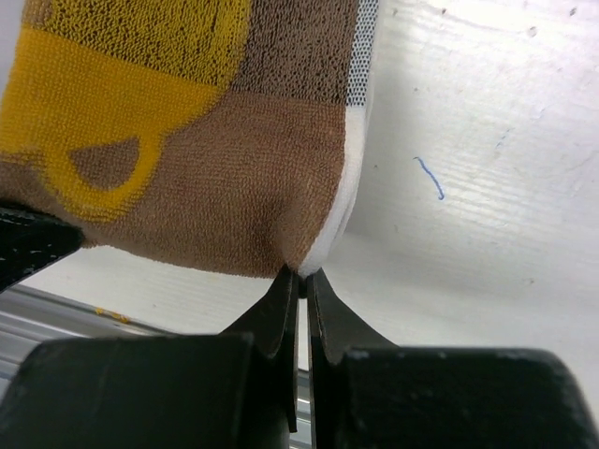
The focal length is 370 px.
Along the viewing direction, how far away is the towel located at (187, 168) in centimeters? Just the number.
13.5

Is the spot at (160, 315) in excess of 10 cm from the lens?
Yes

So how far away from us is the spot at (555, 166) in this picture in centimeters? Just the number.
15.4

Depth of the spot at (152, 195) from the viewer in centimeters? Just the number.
13.3

